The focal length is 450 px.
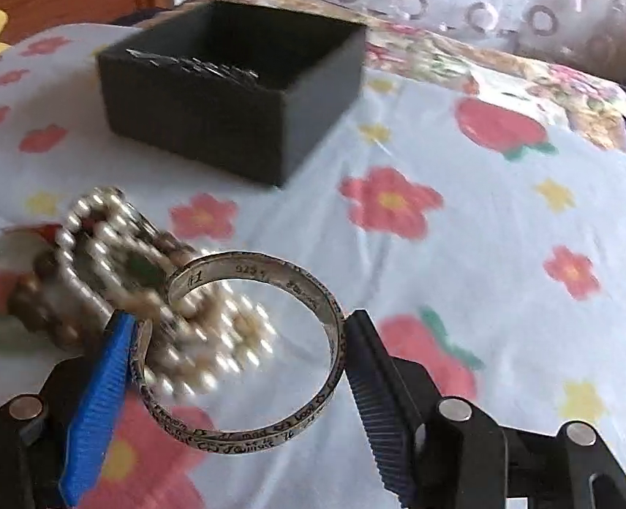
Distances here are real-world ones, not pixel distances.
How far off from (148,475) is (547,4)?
2121mm

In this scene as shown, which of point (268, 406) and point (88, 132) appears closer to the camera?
point (268, 406)

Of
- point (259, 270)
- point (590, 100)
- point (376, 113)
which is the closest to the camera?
point (259, 270)

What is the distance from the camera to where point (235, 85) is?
0.647 ft

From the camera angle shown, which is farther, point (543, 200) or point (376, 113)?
point (376, 113)

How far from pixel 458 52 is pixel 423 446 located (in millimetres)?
1269

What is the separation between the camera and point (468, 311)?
0.627ft

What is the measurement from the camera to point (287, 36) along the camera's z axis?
0.957ft

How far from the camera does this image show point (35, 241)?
0.633 ft

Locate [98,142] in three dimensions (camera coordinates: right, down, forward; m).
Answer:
(-0.134, -0.070, 0.255)

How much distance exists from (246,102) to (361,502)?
17.5cm

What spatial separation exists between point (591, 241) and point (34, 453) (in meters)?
0.27

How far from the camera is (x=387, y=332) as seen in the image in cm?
18.1

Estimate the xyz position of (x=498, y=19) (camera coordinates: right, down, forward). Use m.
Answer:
(0.869, -1.001, 1.691)

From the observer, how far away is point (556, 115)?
935 mm

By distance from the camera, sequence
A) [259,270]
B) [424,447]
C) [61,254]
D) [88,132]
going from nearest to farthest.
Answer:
1. [424,447]
2. [259,270]
3. [61,254]
4. [88,132]

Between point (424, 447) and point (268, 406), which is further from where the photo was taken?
point (268, 406)

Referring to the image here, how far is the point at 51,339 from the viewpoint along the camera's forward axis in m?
0.15

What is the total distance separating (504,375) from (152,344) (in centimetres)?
13.7

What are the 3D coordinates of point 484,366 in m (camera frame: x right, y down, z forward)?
(0.071, 0.046, 0.172)

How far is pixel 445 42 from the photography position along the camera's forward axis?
1.17 metres

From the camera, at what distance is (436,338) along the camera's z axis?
0.589ft

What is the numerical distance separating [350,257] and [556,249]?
118mm
